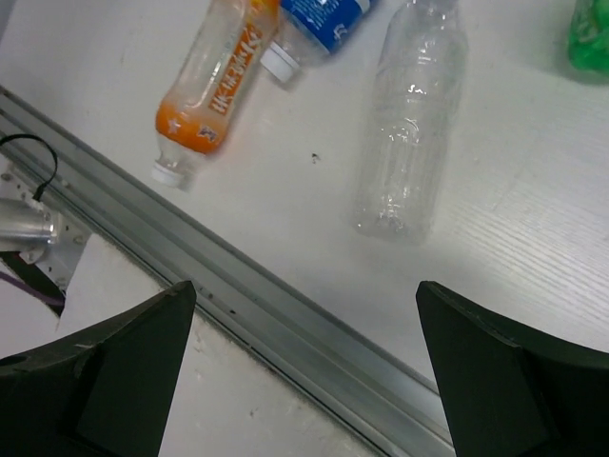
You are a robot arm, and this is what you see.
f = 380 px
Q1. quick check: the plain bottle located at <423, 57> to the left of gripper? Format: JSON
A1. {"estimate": false}

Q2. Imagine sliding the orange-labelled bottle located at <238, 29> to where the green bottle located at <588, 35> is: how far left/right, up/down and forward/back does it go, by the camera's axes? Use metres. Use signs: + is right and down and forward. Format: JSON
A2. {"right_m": 0.236, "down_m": 0.057, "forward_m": -0.098}

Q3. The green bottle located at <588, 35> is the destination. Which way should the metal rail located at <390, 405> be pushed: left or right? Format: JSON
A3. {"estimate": "right"}

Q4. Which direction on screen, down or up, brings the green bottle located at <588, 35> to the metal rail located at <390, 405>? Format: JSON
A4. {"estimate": "down"}

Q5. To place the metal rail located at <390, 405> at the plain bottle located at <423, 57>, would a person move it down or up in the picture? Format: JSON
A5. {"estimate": "up"}

